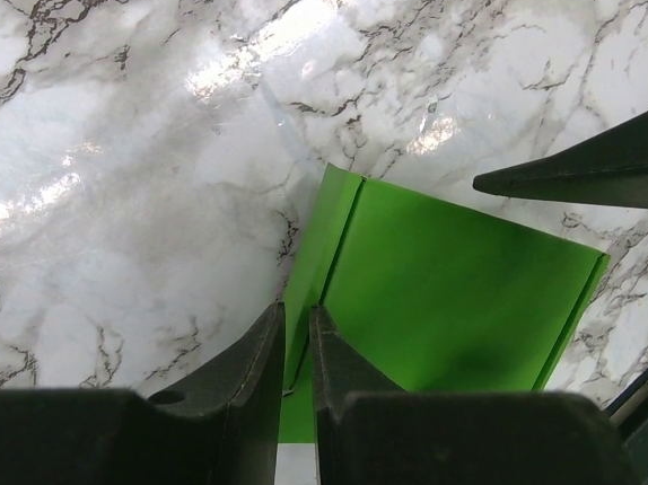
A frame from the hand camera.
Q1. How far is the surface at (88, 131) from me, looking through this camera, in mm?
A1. roughly 144 millimeters

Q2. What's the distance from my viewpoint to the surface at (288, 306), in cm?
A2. roughly 16.4 centimeters

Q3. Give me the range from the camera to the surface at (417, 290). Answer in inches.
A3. roughly 6.5 inches

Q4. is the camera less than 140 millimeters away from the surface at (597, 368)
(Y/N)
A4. N

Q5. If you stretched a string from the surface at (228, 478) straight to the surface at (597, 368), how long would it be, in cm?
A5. roughly 26.5 centimeters

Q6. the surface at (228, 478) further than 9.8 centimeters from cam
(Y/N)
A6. N

